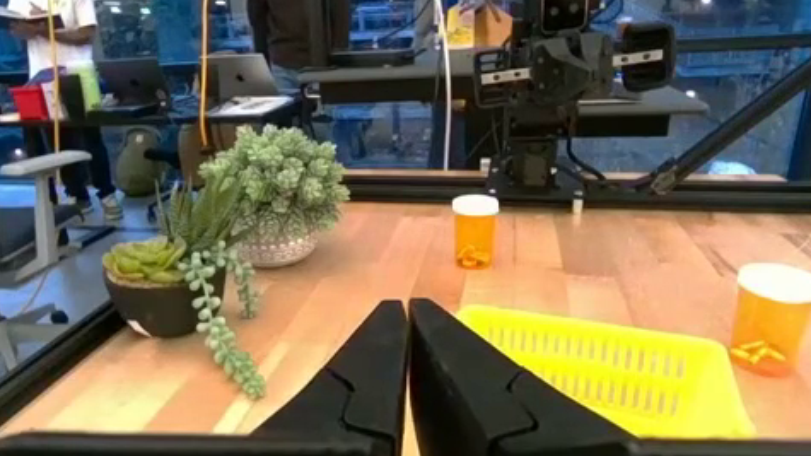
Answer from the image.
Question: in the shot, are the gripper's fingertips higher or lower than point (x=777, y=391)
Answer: The gripper's fingertips are higher in the shot.

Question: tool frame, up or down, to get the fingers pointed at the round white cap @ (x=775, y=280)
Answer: It's down in the gripper's frame.

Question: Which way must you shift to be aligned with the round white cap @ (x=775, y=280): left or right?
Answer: Easy: right.

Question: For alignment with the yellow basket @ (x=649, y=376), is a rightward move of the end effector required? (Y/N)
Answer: Y

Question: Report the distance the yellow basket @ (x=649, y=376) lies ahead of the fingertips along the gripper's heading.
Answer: 191 mm more.

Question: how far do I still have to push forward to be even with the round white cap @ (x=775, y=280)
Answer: 239 mm along the approach axis.

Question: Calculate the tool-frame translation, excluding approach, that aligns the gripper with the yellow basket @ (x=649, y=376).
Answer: Move the gripper 172 mm to the right and 147 mm down.

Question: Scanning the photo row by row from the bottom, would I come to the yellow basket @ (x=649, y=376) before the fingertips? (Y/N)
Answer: Y.

